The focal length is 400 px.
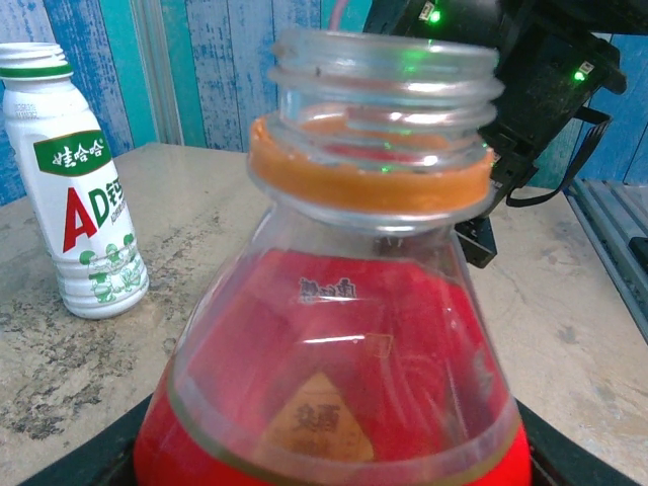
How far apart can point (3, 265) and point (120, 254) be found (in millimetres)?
177

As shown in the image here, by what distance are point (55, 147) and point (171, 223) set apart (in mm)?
221

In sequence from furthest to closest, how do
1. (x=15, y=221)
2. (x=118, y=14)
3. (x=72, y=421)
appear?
(x=118, y=14) → (x=15, y=221) → (x=72, y=421)

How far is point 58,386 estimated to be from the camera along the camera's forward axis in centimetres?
26.5

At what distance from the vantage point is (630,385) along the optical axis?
27.2cm

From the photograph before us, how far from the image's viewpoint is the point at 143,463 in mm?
62

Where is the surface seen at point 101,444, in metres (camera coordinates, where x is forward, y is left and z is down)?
(0.061, 0.035, 0.031)

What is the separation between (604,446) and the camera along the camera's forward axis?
233 millimetres

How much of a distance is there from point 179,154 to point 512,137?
59.7cm

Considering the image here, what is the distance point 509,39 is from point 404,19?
55 mm

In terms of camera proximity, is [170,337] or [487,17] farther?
[170,337]

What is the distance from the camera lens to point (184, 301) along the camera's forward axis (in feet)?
1.128

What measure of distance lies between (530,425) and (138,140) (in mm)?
795

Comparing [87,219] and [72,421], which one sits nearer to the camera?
[72,421]

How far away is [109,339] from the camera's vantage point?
30.3 cm

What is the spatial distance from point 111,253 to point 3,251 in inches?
8.11

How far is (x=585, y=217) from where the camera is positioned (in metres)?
0.509

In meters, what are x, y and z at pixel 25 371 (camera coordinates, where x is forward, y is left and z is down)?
(0.275, 0.211, 0.090)

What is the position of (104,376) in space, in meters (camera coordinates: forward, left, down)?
(0.273, 0.154, 0.092)

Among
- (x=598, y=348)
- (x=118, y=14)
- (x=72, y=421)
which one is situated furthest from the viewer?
(x=118, y=14)

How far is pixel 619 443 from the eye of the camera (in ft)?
0.769

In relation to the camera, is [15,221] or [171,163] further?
[171,163]

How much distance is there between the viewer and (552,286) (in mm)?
371
